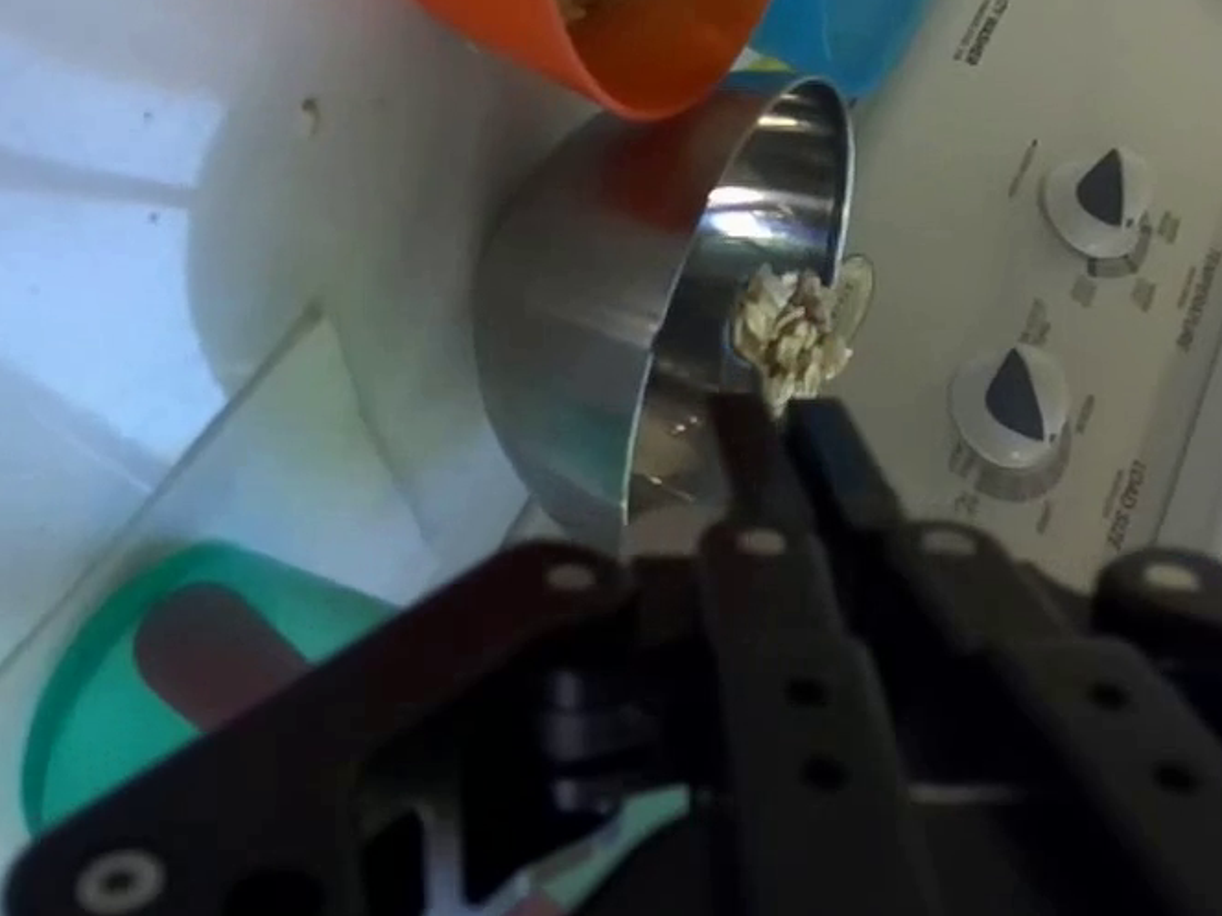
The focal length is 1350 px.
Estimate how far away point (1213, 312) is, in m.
0.49
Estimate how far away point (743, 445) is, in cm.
15.1
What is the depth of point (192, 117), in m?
0.22
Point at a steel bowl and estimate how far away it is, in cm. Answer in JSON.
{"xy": [697, 198], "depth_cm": 26.2}
